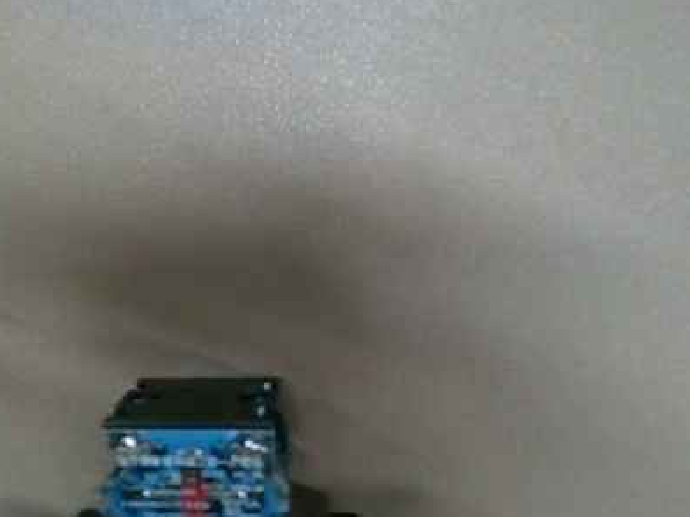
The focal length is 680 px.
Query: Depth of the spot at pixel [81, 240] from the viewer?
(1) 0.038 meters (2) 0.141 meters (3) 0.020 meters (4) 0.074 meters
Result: (2)
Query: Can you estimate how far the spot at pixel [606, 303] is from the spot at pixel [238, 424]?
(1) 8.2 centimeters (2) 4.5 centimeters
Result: (1)
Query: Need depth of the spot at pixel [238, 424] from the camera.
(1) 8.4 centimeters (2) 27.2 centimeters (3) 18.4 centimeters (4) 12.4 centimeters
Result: (4)
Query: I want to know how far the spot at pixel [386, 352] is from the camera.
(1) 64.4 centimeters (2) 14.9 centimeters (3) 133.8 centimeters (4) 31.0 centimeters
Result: (2)
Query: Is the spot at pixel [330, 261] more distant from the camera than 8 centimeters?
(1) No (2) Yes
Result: (2)
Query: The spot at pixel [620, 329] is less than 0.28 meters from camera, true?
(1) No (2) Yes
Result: (2)
